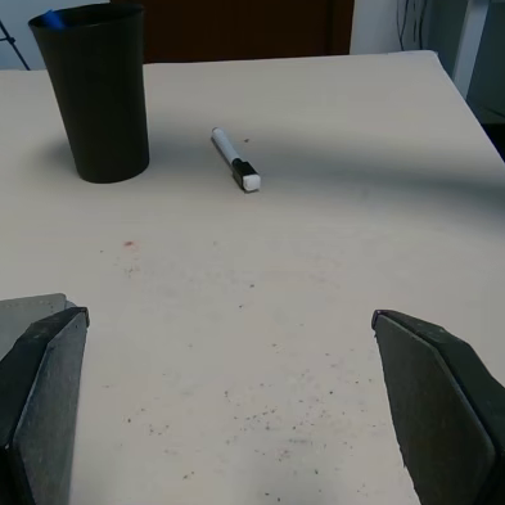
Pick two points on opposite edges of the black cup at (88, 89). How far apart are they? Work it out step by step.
Real size ≈ 13.2 cm
Endpoints: (85, 6), (92, 182)
Size in the image = √((92 - 85)² + (182 - 6)²) = 176 px
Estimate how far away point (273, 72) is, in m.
0.565
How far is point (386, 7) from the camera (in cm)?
167.8
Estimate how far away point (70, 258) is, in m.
0.312
